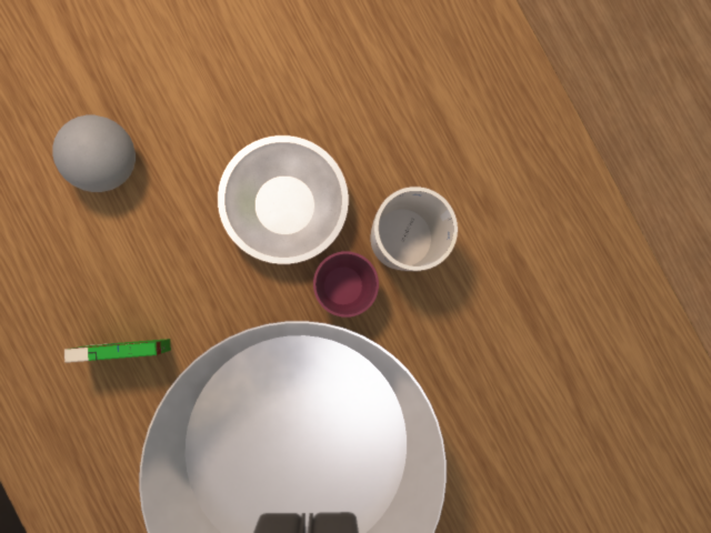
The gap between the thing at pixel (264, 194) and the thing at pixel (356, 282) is 0.8 cm.
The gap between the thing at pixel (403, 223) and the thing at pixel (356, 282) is 0.9 cm.
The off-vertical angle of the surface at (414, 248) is 90°.
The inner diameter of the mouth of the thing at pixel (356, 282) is 4.6 cm.
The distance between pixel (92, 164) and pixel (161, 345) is 13.9 cm.
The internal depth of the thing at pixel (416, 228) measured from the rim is 5.9 cm.
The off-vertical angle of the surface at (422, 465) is 11°.
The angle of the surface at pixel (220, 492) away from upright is 90°.
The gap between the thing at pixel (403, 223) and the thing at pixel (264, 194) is 2.2 cm.
